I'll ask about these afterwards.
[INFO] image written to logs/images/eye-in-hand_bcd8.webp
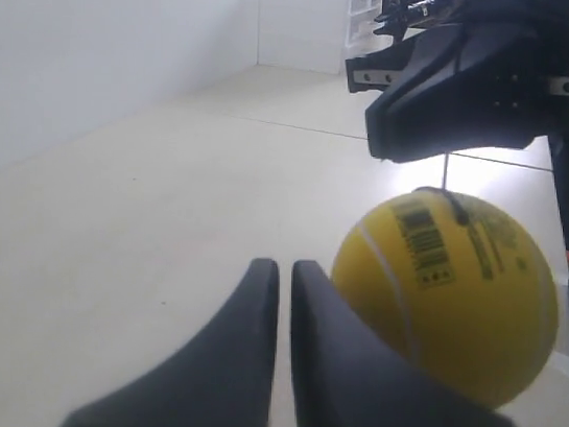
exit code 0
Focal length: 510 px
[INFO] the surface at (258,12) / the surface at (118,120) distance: 0.535 metres
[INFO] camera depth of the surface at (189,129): 0.863 metres
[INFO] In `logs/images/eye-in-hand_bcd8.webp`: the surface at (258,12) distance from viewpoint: 1.240 metres
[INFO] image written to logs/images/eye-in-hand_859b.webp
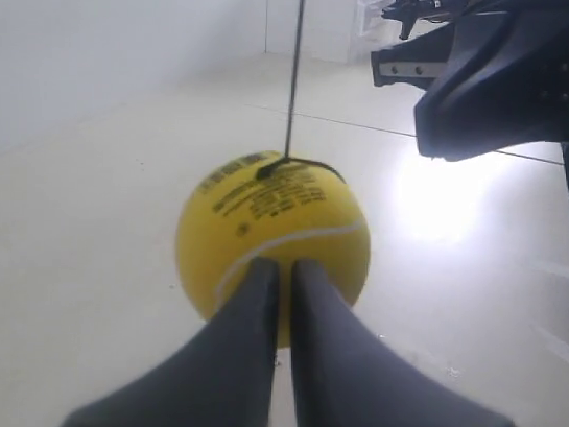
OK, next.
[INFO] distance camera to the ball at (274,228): 0.128 metres
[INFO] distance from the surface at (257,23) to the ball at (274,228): 1.183 metres
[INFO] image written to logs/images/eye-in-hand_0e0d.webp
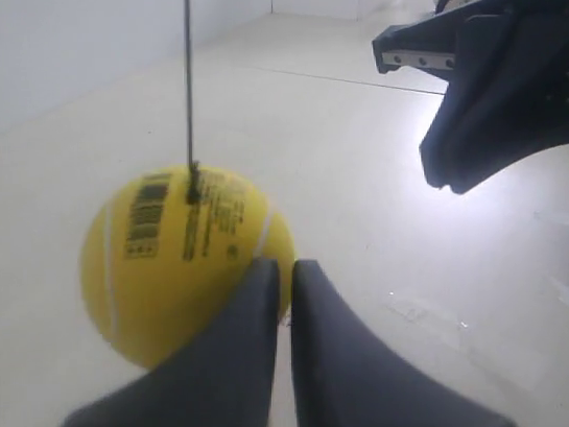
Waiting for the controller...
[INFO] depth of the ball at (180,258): 0.125 metres
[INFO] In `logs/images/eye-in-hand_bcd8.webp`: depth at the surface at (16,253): 0.534 metres
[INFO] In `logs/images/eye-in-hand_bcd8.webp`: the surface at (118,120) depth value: 0.888 metres
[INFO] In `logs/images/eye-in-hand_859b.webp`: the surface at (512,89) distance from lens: 0.206 metres
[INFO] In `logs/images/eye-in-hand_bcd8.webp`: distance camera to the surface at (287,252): 0.544 metres
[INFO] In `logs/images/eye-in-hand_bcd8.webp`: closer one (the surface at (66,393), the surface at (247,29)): the surface at (66,393)
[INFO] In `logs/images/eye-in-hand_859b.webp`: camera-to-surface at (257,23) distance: 1.215 metres
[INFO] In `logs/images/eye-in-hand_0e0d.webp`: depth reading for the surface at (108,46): 0.803 metres
